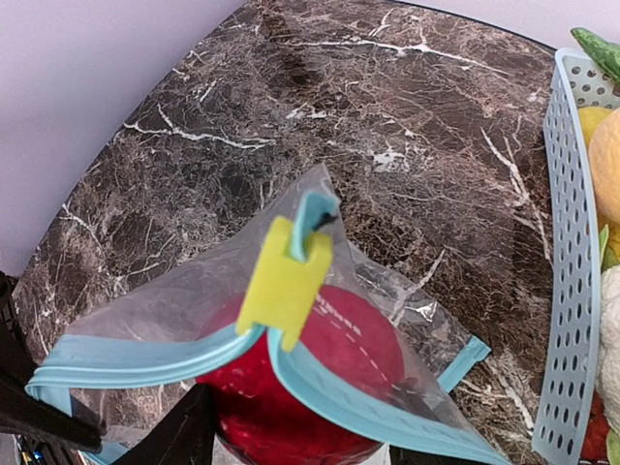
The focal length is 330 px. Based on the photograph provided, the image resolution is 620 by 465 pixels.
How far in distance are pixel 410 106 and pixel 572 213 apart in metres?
0.182

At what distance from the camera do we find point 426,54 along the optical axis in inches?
12.28

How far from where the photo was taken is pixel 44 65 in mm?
336

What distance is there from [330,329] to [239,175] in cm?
25.9

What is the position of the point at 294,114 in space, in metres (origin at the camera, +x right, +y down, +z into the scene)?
(-0.006, -0.124, 0.333)

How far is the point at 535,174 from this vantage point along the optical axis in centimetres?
22.8

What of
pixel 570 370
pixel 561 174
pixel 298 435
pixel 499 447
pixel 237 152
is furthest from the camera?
pixel 237 152

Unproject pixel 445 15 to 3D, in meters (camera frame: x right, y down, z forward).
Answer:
(0.183, -0.275, 0.331)

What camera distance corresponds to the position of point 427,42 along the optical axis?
32.0cm

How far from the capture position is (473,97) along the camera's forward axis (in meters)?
0.274

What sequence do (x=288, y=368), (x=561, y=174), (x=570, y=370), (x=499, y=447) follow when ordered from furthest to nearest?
(x=561, y=174) > (x=499, y=447) > (x=570, y=370) > (x=288, y=368)

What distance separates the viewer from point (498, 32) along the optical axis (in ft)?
0.972

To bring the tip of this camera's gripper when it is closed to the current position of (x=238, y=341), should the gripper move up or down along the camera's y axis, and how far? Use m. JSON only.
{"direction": "up", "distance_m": 0.034}

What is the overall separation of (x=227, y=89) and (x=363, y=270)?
0.956 feet

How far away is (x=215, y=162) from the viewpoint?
1.126 feet

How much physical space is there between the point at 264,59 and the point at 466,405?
43.1cm

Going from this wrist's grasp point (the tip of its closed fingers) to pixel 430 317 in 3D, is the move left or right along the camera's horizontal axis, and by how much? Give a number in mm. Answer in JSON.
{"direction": "right", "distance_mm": 92}

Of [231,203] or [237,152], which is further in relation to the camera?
[237,152]

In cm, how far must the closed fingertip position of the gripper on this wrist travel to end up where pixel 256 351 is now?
2.7

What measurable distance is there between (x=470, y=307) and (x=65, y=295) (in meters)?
0.450

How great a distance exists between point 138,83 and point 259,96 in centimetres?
24.2

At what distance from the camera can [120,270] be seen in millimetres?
331

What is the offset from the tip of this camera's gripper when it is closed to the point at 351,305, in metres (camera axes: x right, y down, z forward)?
(0.015, -0.030, 0.005)

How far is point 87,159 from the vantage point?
45.6 centimetres

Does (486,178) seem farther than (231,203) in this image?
No

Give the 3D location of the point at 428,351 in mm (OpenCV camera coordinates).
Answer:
(89, 82, 210)

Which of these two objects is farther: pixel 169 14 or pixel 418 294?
pixel 169 14
